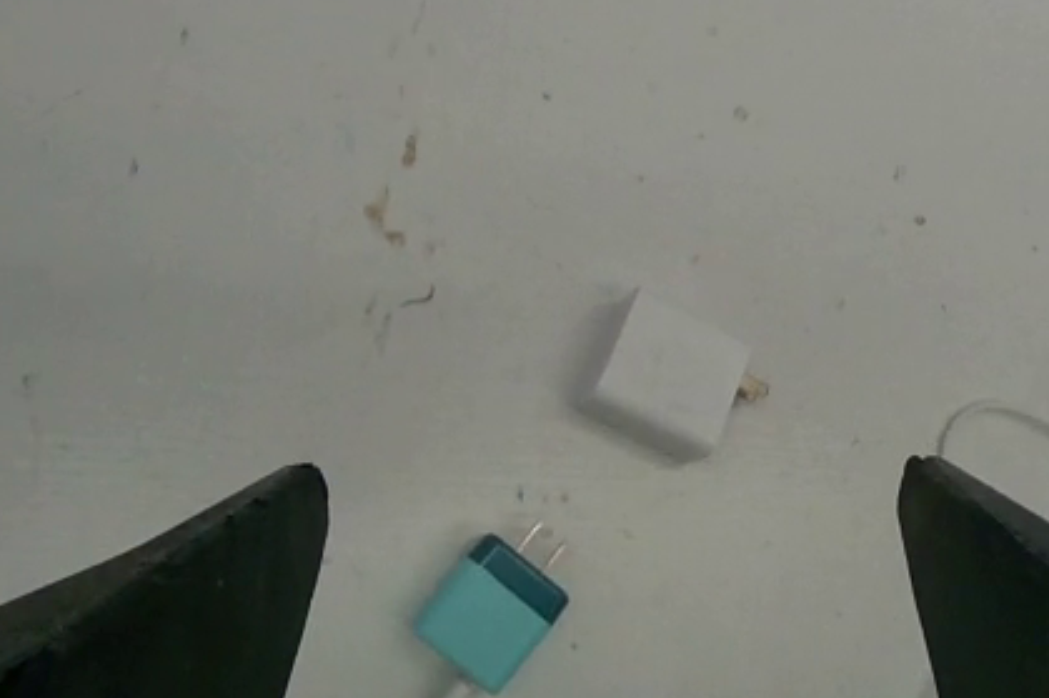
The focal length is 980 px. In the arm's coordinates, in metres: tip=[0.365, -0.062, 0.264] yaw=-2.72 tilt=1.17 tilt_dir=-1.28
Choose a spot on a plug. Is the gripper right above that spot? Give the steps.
Plug: pixel (494, 606)
Going straight down, the gripper lands at: (438, 567)
Gap right in the picture ≈ 0.018 m
Gap up in the picture ≈ -0.014 m
Picture right, in the arm's axes = (cos(yaw), sin(yaw)) = (cos(-2.72), sin(-2.72)) = (-0.912, -0.409)
Picture up, in the arm's axes = (-sin(yaw), cos(yaw)) = (0.409, -0.912)
Move = gap right * picture right + gap up * picture up = 0.018 * (-0.912, -0.409) + (-0.014) * (0.409, -0.912) = (-0.022, 0.005) m
Target = tip + move = (0.365, -0.062) + (-0.022, 0.005) = (0.343, -0.057) m
Distance to move = sqrt((-0.022)^2 + 0.005^2) = 0.023 m
Lined up (within 0.02 m)? 0.023 >= 0.02, so no
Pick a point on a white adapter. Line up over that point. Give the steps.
White adapter: pixel (672, 374)
Going straight down, the gripper lands at: (438, 567)
Gap right in the picture ≈ 0.086 m
Gap up in the picture ≈ 0.077 m
Picture right, in the arm's axes = (cos(yaw), sin(yaw)) = (cos(-2.72), sin(-2.72)) = (-0.912, -0.409)
Picture up, in the arm's axes = (-sin(yaw), cos(yaw)) = (0.409, -0.912)
Move = gap right * picture right + gap up * picture up = 0.086 * (-0.912, -0.409) + 0.077 * (0.409, -0.912) = (-0.047, -0.105) m
Target = tip + move = (0.365, -0.062) + (-0.047, -0.105) = (0.318, -0.167) m
Distance to move = sqrt((-0.047)^2 + (-0.105)^2) = 0.115 m
Lined up to begin with (within 0.02 m)? 0.115 >= 0.02, so no
